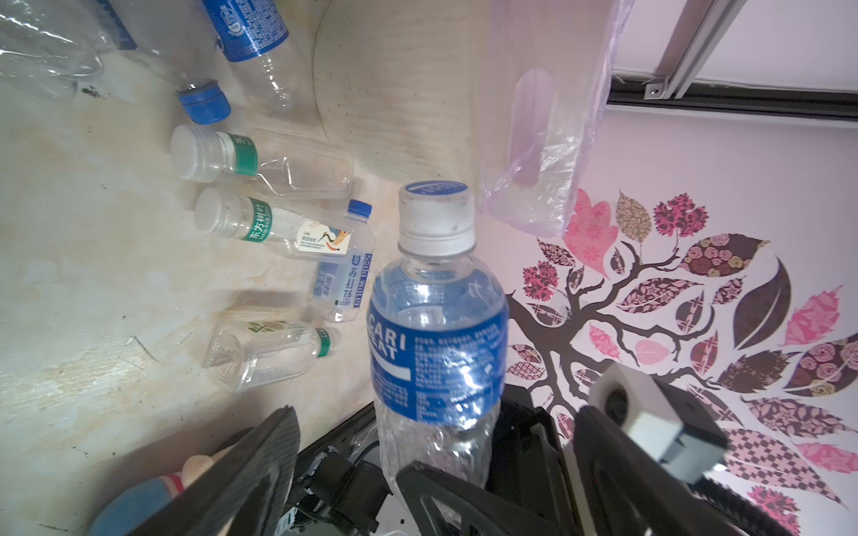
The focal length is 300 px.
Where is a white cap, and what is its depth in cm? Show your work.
Pixel: (436, 203)
Endpoints: (400, 218), (474, 218)
Size in the image = 474 - 400 = 74 px
True size: about 2.8 cm
Depth = focal length * true size / size in the image = 300 * 2.8 / 74 = 11.4 cm
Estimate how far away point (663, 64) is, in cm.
54.9
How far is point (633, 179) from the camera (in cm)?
62.1
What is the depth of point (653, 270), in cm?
60.2
